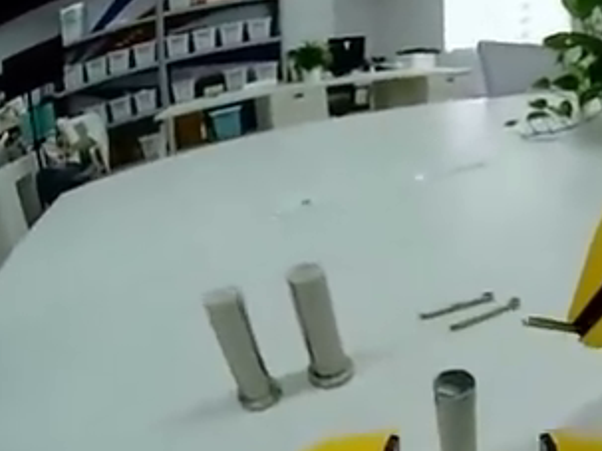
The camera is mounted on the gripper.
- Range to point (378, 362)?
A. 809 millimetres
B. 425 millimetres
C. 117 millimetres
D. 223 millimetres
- D. 223 millimetres
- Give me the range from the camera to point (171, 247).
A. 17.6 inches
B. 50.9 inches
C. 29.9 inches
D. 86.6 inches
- A. 17.6 inches
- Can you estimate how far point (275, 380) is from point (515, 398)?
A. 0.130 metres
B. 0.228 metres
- A. 0.130 metres
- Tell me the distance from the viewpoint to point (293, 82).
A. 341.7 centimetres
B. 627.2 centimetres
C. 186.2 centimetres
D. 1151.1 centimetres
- A. 341.7 centimetres
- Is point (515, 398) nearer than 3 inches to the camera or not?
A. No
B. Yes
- A. No
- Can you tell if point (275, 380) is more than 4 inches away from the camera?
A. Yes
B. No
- A. Yes
